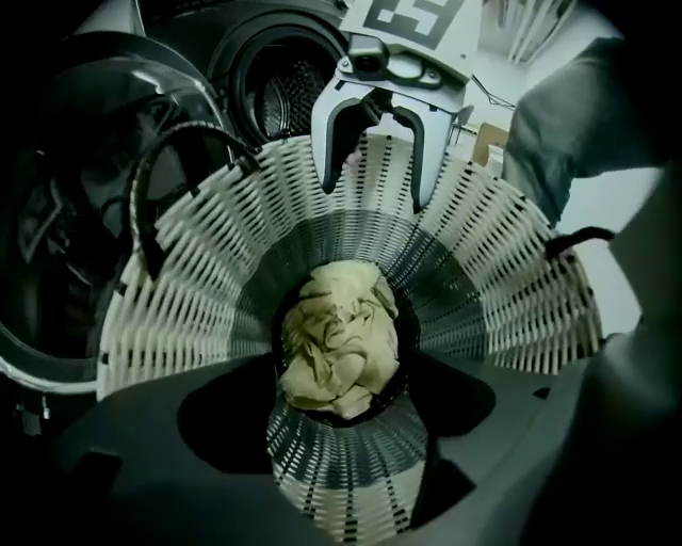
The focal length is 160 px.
What depth does the camera see the spot at (427, 291) at? Measure in centimeters. Roughly is fine.
30 cm
Quick one: depth of the crumpled pale yellow cloth near (342, 335)? Measure in centimeters. Roughly is fine.
31 cm
Which is closer to the camera if you compare the spot at (259, 181) and the spot at (325, 299)?
The spot at (259, 181)
